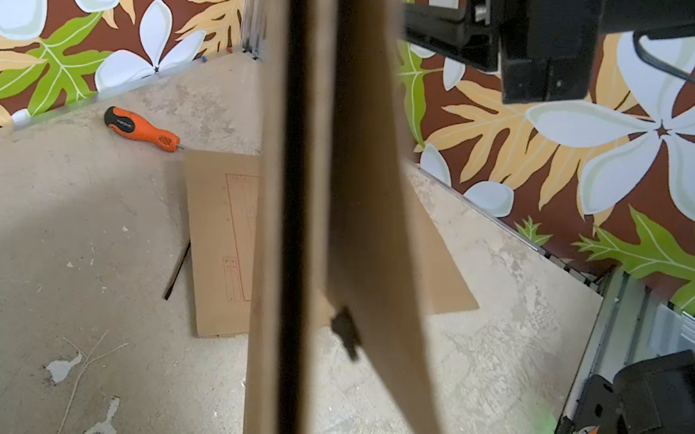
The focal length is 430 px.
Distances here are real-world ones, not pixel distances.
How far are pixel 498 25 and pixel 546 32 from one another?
0.03 m

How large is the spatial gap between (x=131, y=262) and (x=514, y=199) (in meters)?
0.57

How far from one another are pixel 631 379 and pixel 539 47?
1.106 feet

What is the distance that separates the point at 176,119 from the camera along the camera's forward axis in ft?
2.07

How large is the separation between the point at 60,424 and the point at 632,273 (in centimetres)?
72.8

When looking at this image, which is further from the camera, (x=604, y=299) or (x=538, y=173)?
(x=538, y=173)

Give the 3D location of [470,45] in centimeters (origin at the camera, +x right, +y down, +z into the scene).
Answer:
(5.1, -6.9, 19.8)

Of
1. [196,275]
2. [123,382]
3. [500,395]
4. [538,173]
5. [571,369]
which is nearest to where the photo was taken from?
[123,382]

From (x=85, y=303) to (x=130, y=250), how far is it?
7.5 centimetres

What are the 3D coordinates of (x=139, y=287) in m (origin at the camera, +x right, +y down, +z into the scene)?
(-0.222, 0.071, 0.431)

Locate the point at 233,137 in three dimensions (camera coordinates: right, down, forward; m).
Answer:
(-0.176, -0.113, 0.638)

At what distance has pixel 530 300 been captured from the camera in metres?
0.59

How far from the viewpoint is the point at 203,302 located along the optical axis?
1.404ft

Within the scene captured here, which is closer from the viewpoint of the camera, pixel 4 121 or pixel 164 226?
pixel 164 226

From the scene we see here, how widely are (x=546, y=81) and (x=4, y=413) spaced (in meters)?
0.44

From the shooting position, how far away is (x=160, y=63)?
0.73m

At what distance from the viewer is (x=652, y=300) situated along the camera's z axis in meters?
0.66

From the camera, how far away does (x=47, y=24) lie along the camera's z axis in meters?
0.53

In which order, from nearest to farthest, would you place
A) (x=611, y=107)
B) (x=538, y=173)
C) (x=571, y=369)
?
(x=571, y=369) < (x=611, y=107) < (x=538, y=173)

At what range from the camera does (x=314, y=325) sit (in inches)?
2.65

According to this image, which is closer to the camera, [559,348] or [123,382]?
[123,382]

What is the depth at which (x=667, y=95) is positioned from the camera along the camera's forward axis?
557 mm

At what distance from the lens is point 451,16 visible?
8.33 inches
